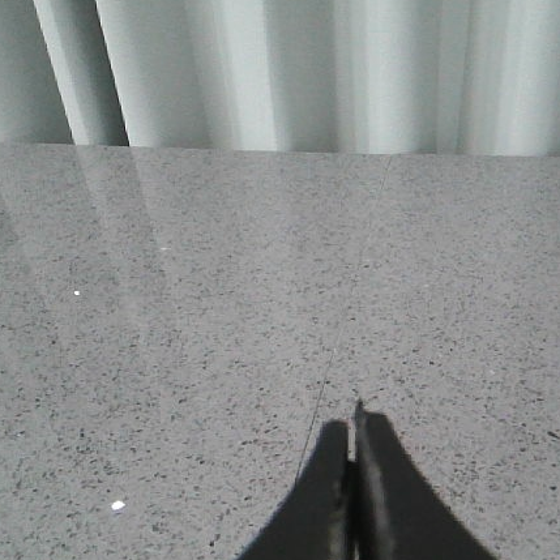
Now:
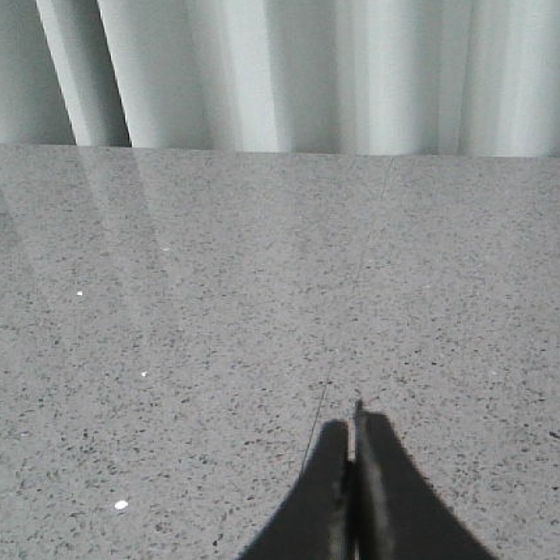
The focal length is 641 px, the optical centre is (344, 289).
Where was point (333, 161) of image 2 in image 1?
[331, 160]
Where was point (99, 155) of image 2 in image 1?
[97, 155]
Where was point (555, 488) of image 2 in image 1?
[553, 488]
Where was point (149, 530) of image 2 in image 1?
[145, 531]
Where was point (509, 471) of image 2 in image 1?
[507, 471]
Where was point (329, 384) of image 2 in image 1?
[327, 384]
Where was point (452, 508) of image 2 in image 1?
[450, 508]
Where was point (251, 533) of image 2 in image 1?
[248, 533]
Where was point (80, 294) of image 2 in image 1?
[77, 293]
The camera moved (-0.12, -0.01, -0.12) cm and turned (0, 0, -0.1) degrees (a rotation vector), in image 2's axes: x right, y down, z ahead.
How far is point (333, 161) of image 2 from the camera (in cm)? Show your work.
Same point in image 1: (331, 160)
Lens distortion: small
Without the rotation = (331, 160) rotated by (0, 0, 0.1) degrees = (331, 160)
Parallax in x = 331 − 333 = -2 px, too small to triangulate
Estimated depth ≈ 62.9 cm
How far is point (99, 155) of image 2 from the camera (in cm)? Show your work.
Same point in image 1: (97, 155)
Lens distortion: small
Without the rotation = (97, 155) rotated by (0, 0, 0.1) degrees = (97, 155)
Parallax in x = 97 − 99 = -2 px, too small to triangulate
Estimated depth ≈ 66.3 cm
